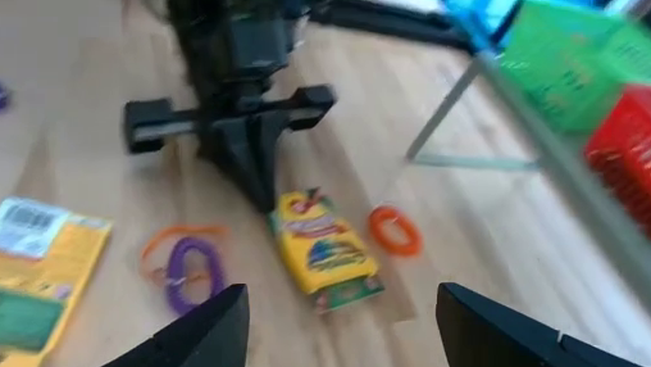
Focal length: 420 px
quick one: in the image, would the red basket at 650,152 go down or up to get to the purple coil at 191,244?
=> down
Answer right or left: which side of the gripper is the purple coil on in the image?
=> left
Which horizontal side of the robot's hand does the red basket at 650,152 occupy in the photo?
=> right
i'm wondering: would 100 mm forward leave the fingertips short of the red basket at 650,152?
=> Yes
